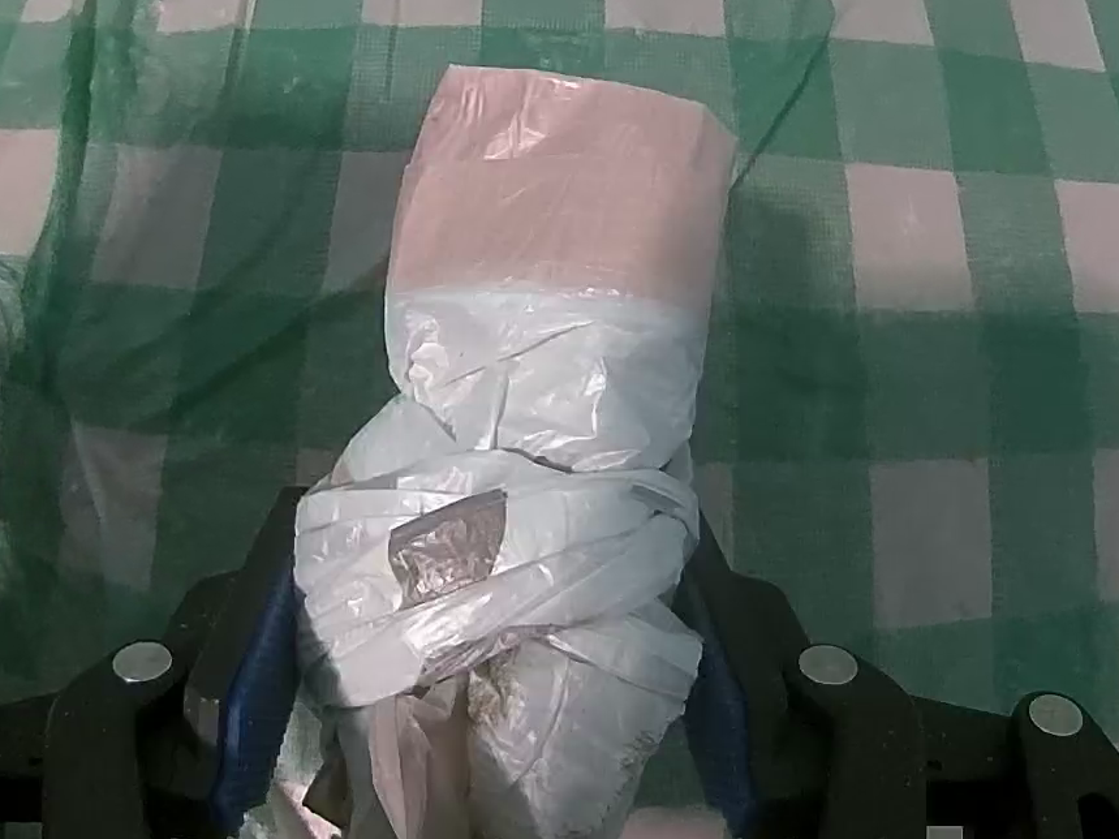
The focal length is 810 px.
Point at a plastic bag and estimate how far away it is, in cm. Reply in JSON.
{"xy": [493, 550], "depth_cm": 8.2}
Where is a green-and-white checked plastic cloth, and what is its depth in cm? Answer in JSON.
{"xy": [1079, 368], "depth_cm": 15.0}
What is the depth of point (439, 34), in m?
0.185
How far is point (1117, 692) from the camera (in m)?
0.125
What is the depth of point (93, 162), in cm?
18.2
